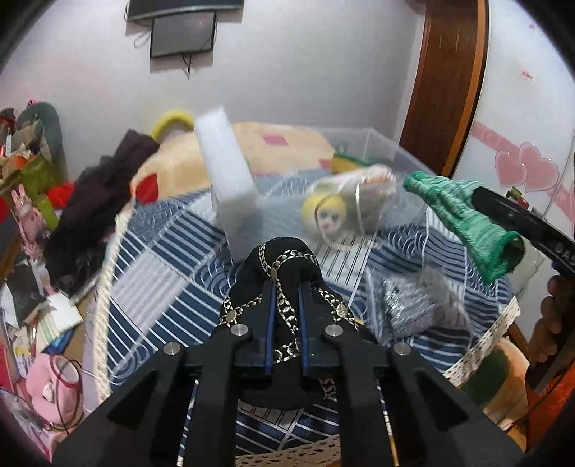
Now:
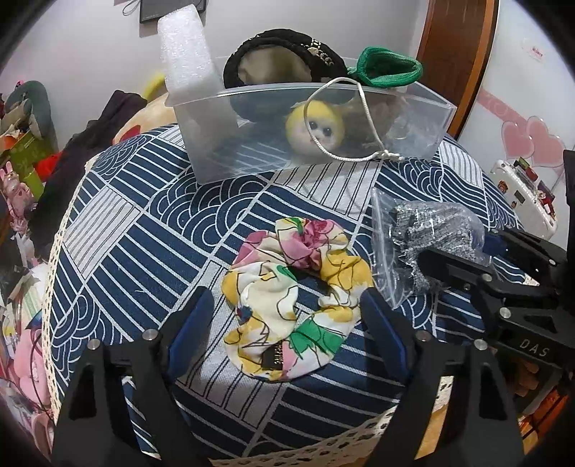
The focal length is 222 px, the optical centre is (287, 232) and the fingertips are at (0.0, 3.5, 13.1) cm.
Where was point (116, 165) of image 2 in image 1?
[153, 231]
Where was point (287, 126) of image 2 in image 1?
[302, 211]
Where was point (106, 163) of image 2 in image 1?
[142, 226]
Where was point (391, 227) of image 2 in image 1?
[380, 293]
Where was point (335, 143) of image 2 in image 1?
[339, 225]
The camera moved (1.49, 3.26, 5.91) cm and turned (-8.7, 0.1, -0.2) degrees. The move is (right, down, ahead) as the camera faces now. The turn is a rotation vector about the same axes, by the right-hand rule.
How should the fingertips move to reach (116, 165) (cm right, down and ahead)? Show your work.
Match in image 1: (153, 231)
Lens distortion: too large to triangulate
Depth by eye ~ 17.4 cm
Right of the camera ~ -18.1 cm
Down from the camera ~ -7.0 cm
Offset = (right, down, depth) - fingertips = (-18.1, -7.0, 17.4) - (0.0, 3.5, 13.1) = (-18.1, -10.5, 4.3) cm
Between the fingers? no
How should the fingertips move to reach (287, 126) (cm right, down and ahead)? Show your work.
Match in image 1: (302, 211)
Lens distortion: too large to triangulate
Depth by eye ~ 14.0 cm
Right of the camera ~ 0.0 cm
Down from the camera ~ -7.2 cm
Offset = (right, down, depth) - fingertips = (0.0, -7.2, 14.0) - (0.0, 3.5, 13.1) = (0.0, -10.7, 0.9) cm
Between the fingers? no
